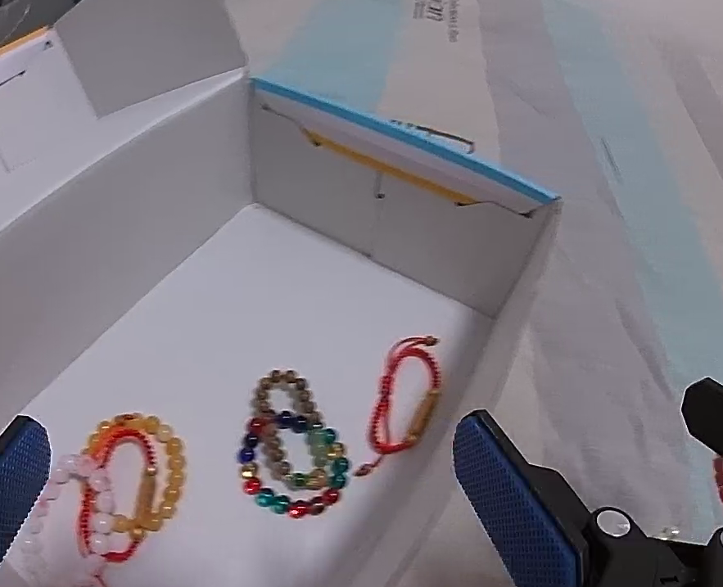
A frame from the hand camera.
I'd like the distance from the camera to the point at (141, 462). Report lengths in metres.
0.25 metres
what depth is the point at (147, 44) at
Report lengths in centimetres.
35 centimetres
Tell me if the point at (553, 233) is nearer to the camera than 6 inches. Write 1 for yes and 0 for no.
0
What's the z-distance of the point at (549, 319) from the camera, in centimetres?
39 centimetres
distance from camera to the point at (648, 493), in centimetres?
30 centimetres
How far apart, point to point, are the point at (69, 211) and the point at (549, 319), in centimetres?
35 centimetres
